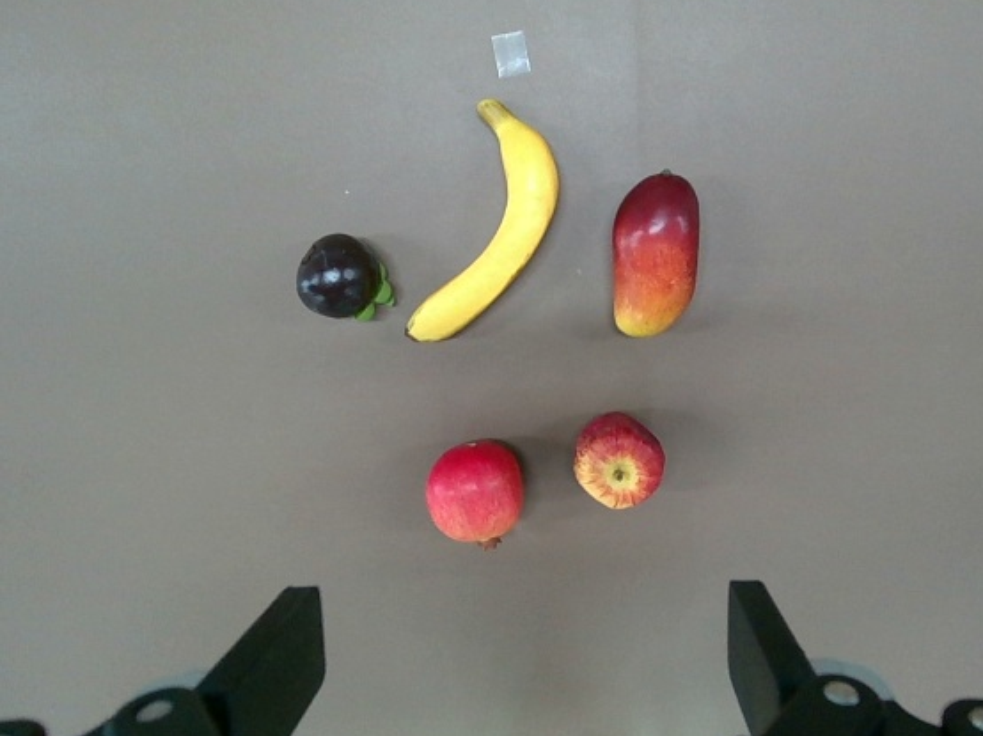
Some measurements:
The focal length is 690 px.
Input: How far are the gripper fingertips from the apple at 621,460?
Output: 35.4 centimetres.
Input: hmm, the small white scrap... left of my hand or right?
Output: Left.
Input: From the jaws, how far left or right is the banana?
Output: Left by 6.4 centimetres.
Input: How far does the arm still need to advance before the fingertips are even with the small white scrap?
Output: 36.2 centimetres.
